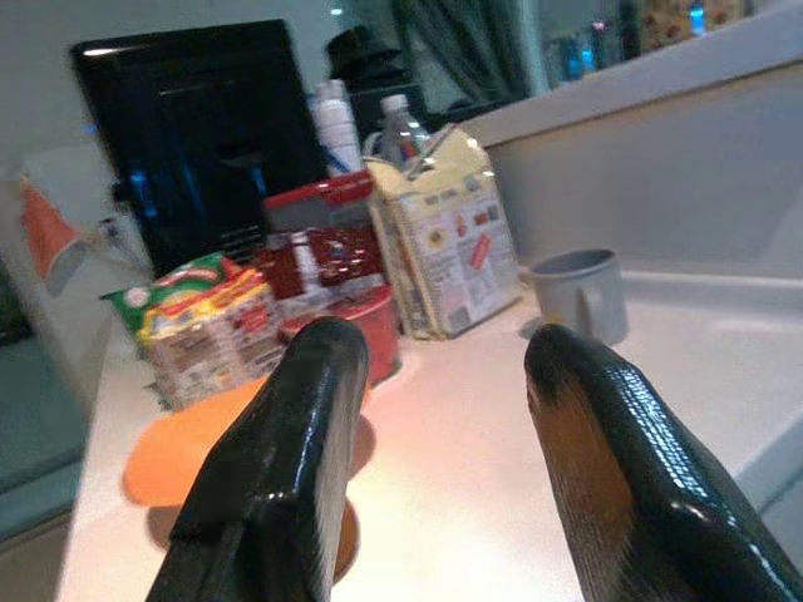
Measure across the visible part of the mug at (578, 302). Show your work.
Physical span ≈ 7.6 cm
Endpoints: (541, 314), (624, 289)
Apparent span = √((624 − 541)² + (314 − 289)²) = 87 px
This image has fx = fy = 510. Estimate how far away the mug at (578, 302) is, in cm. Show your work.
Depth = focal length × physical span / apparent span = 510 × 7.6 / 87 = 44.6 cm
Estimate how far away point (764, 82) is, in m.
0.375
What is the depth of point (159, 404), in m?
0.655
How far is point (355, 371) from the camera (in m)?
0.090
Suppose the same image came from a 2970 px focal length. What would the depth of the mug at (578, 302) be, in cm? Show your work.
Depth = focal length × physical span / apparent span = 2970 × 7.6 / 87 = 259.4 cm
